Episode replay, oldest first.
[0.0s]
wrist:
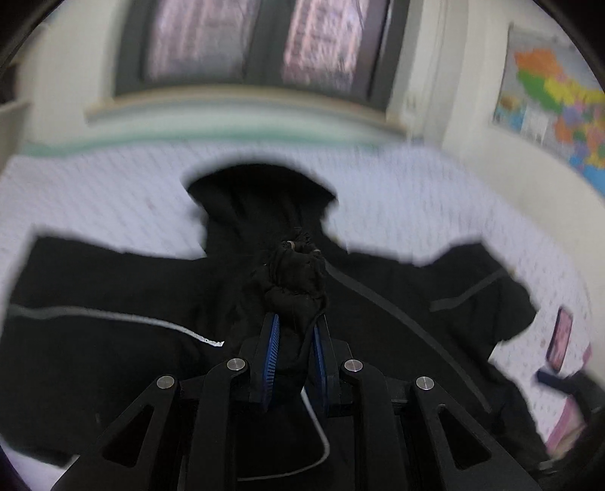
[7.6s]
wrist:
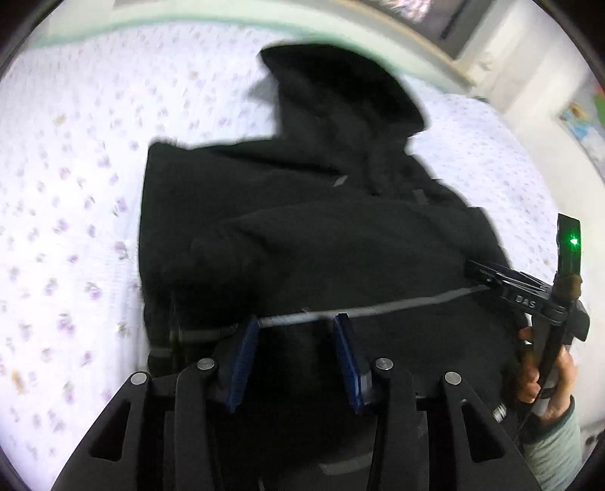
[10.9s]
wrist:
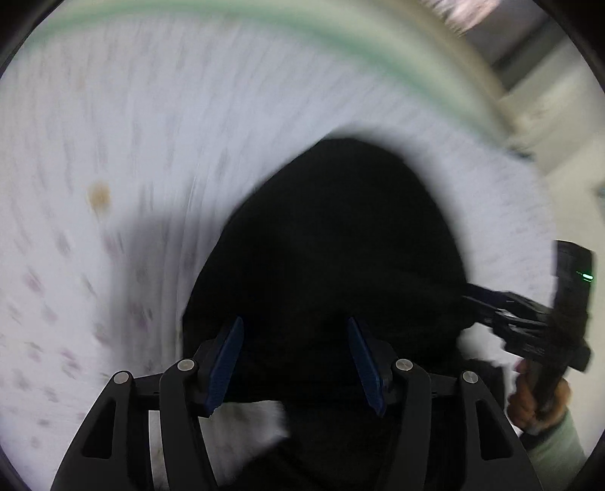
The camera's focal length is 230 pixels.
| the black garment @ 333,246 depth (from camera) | 144mm |
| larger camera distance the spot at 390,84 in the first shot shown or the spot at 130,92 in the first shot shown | the spot at 390,84 in the first shot shown |
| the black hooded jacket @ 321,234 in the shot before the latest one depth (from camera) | 145mm |
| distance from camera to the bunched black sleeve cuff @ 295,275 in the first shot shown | 116mm |
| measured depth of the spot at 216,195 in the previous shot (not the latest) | 156mm |
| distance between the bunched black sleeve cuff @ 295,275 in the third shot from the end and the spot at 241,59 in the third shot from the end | 1074mm |
